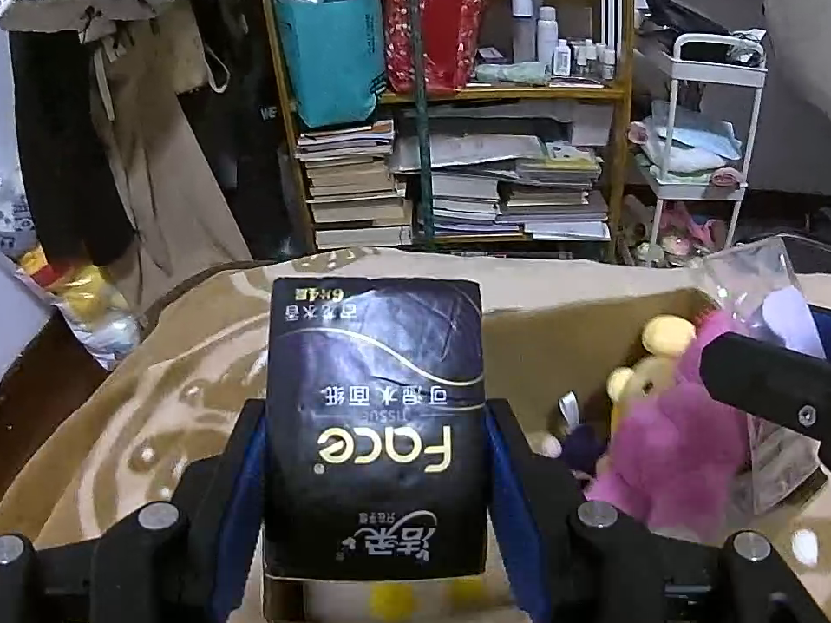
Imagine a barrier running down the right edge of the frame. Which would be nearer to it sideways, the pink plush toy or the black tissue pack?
the pink plush toy
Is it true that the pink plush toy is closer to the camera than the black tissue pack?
no
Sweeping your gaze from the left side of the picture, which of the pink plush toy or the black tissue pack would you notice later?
the pink plush toy
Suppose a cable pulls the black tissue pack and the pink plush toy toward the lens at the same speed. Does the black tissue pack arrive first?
yes
